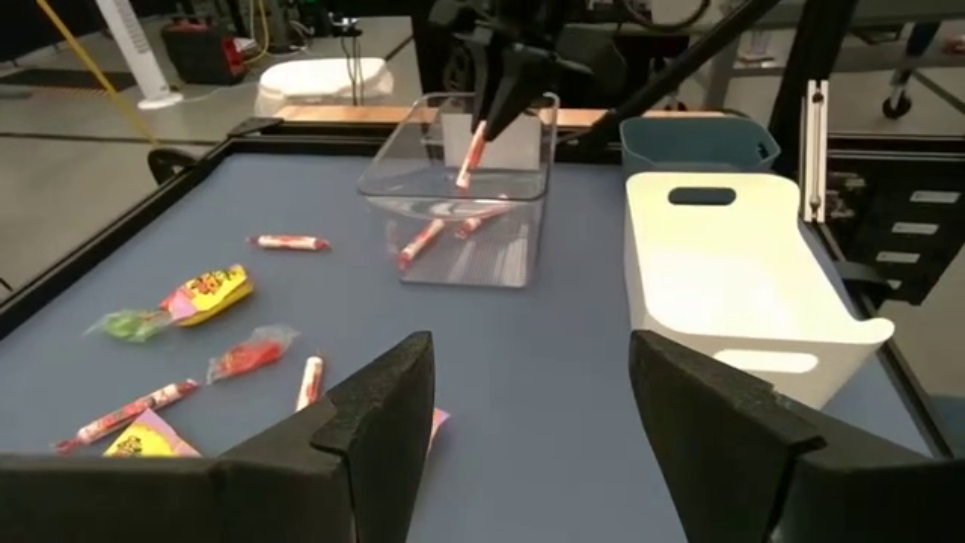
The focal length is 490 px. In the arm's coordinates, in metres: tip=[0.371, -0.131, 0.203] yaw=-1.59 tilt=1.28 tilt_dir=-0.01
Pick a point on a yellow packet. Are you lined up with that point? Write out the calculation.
Yellow packet: at (219, 287)
Going straight down, the gripper lands: below the image
Error right in the image ≈ -0.255 m
Error up in the image ≈ 0.267 m
Image right, in the arm's axes = (cos(yaw), sin(yaw)) = (cos(-1.59), sin(-1.59)) = (-0.019, -1.000)
Image up, in the arm's axes = (-sin(yaw), cos(yaw)) = (1.000, -0.019)
Move = error right · image right + error up · image up = -0.255 · (-0.019, -1.000) + 0.267 · (1.000, -0.019) = (0.272, 0.250) m
Goal = tip + move = (0.371, -0.131) + (0.272, 0.250) = (0.643, 0.119) m
Distance to move = √(0.272² + 0.250²) = 0.369 m
Lined up (within 0.02 m)? 0.369 ≥ 0.02, so no
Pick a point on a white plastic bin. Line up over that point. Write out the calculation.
White plastic bin: at (732, 291)
Going straight down, the gripper lands: below the image
Error right in the image ≈ 0.195 m
Error up in the image ≈ 0.252 m
Image right, in the arm's axes = (cos(yaw), sin(yaw)) = (cos(-1.59), sin(-1.59)) = (-0.019, -1.000)
Image up, in the arm's axes = (-sin(yaw), cos(yaw)) = (1.000, -0.019)
Move = error right · image right + error up · image up = 0.195 · (-0.019, -1.000) + 0.252 · (1.000, -0.019) = (0.248, -0.200) m
Goal = tip + move = (0.371, -0.131) + (0.248, -0.200) = (0.619, -0.331) m
Distance to move = √(0.248² + (-0.200)²) = 0.319 m
Lined up already (within 0.02 m)? 0.319 ≥ 0.02, so no
